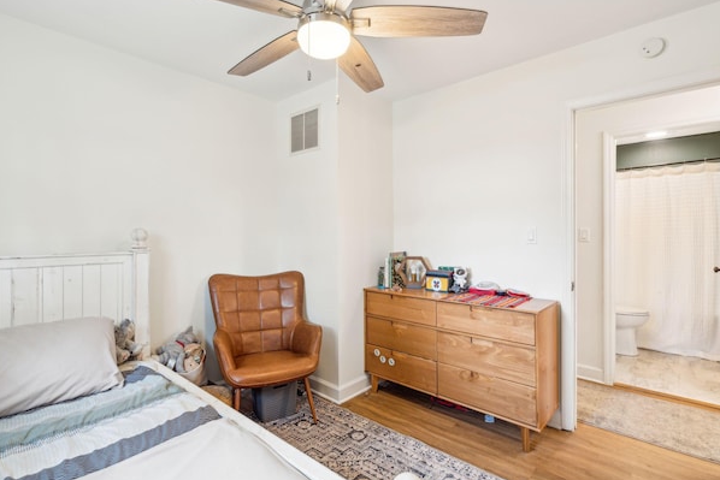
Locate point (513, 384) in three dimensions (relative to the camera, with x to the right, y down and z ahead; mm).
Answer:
(928, 875, 2188)

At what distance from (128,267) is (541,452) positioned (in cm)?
276

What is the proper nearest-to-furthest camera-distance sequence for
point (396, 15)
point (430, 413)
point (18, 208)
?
point (396, 15) → point (18, 208) → point (430, 413)

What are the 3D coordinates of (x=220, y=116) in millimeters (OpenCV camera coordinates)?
(-1130, -1005, 2908)

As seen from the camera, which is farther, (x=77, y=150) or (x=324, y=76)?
(x=324, y=76)

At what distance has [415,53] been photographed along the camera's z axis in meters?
2.38

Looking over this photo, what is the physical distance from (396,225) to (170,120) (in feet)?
6.58

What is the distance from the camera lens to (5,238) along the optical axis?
6.33 feet

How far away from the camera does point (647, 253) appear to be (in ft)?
13.0

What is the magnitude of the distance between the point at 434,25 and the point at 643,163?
3.76m

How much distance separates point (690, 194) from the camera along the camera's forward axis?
12.2 feet

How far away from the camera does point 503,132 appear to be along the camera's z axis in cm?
268

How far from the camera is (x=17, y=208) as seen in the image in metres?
1.97

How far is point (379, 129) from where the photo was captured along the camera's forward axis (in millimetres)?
3202

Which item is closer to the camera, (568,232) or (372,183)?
(568,232)

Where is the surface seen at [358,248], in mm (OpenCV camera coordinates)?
(-17, 71, 2967)

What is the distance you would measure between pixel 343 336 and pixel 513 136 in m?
1.96

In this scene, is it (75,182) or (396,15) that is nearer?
(396,15)

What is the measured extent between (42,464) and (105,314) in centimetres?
126

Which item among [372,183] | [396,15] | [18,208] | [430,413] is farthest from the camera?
[372,183]

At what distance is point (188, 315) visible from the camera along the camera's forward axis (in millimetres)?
2716

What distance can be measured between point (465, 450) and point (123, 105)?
3.10 metres

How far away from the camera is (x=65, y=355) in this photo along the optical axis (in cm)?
155
